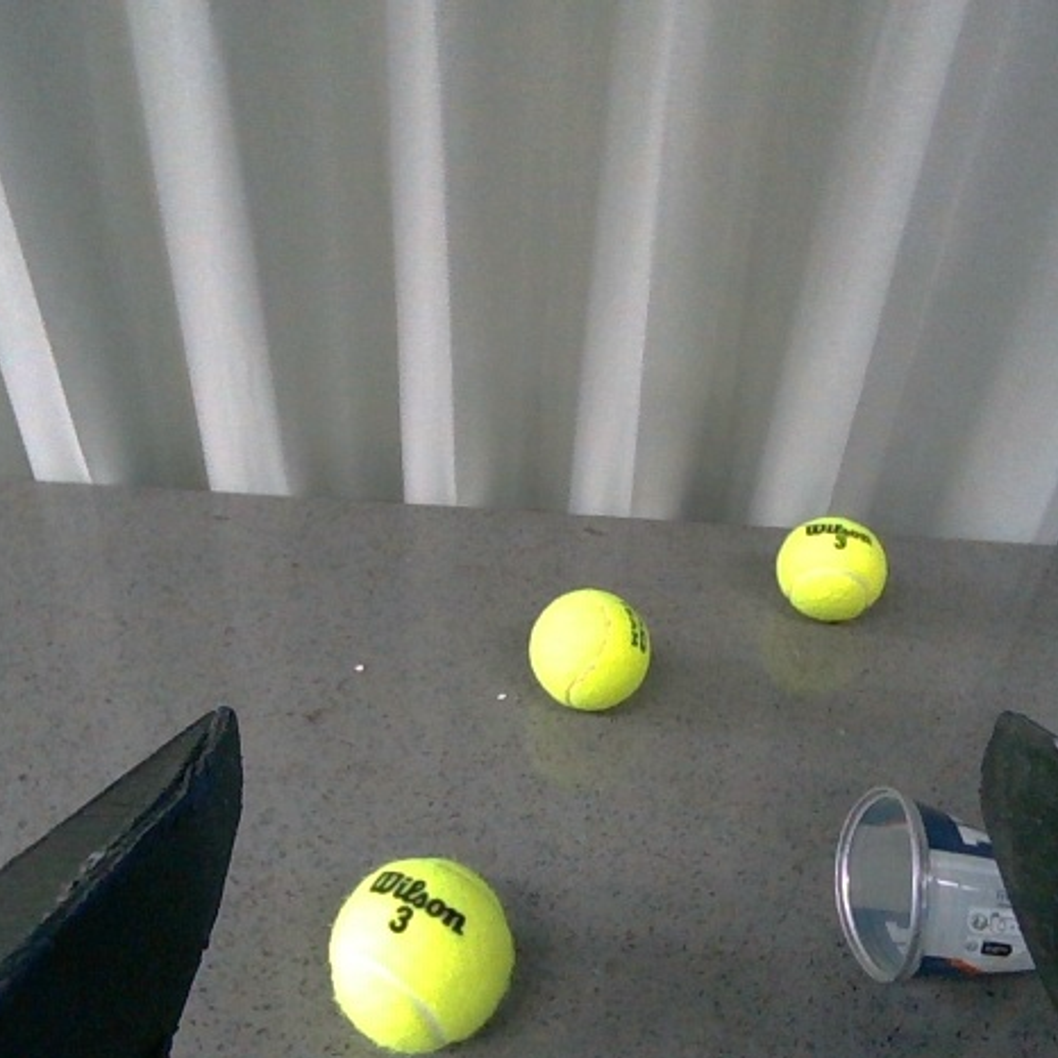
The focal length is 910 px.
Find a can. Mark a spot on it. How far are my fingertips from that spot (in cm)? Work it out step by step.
Where the fingertips would meet: pixel (600, 749), depth ~ 10.2 cm
Can: pixel (922, 907), depth ~ 32.5 cm
Ahead = object depth - fingertip depth = 32.5 - 10.2 = 22.3 cm
Right of the fingertips ~ 13.6 cm
Down from the fingertips ~ 10.5 cm
Total distance = sqrt(ahead**2 + right**2 + down**2) = sqrt(22.3**2 + 13.6**2 + 10.5**2) = 28.2 cm
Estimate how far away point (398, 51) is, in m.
0.53
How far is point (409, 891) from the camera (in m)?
0.33
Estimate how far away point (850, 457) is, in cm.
67.5
